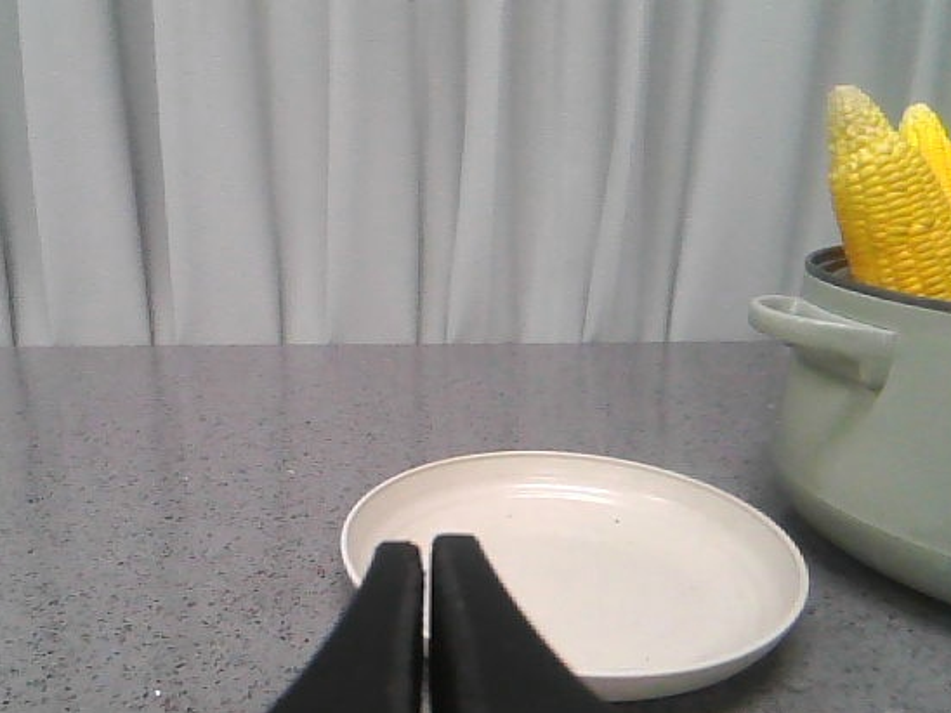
Of the cream plate at (660, 585) and the corn, which is closer to the fingertips on the gripper?
cream plate
Vertically in the image, from the cream plate at (660, 585) to the grey-green pot at (887, 425): up or down?
up
Which horizontal direction does the cream plate at (660, 585) take toward the grey-green pot at (887, 425) in this image, right or left?
right
In the direction the gripper is pointing, would moving 10 centimetres leave the fingertips short of the grey-green pot at (887, 425)? (yes/no)
yes
